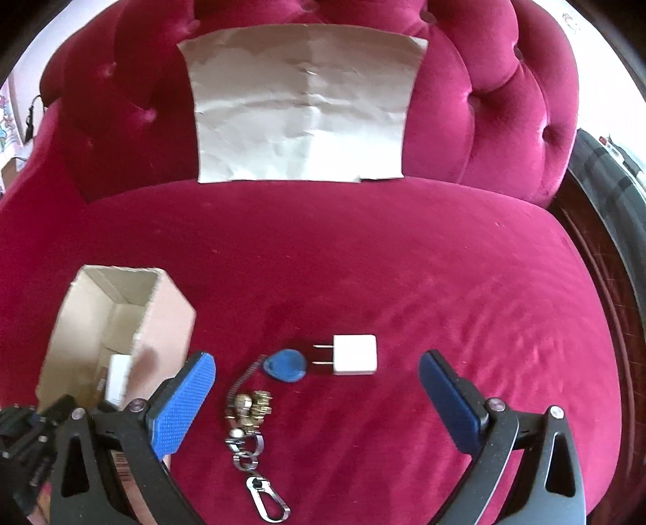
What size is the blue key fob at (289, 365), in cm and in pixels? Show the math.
Real size: about 3.4 cm
Opposite edges: (265, 358), (306, 371)
Apparent size = sqrt((306 - 265)^2 + (371 - 358)^2) = 43 px
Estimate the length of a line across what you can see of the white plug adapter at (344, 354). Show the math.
Real size: about 2.9 cm
Opposite edges: (344, 334), (344, 374)
Apparent size = 374 - 334 = 40 px
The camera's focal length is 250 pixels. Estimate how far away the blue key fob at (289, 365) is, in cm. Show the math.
Distance from the camera = focal length * real size / apparent size = 250 * 3.4 / 43 = 19.8 cm
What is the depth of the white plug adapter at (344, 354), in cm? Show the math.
Distance from the camera = focal length * real size / apparent size = 250 * 2.9 / 40 = 18.1 cm
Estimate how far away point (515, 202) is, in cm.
32.0
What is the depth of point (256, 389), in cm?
17.9
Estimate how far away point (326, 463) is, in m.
0.149
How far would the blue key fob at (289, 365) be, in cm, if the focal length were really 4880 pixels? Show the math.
Distance from the camera = focal length * real size / apparent size = 4880 * 3.4 / 43 = 385.9 cm
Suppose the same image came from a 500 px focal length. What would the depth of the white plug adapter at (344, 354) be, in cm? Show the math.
Distance from the camera = focal length * real size / apparent size = 500 * 2.9 / 40 = 36.2 cm
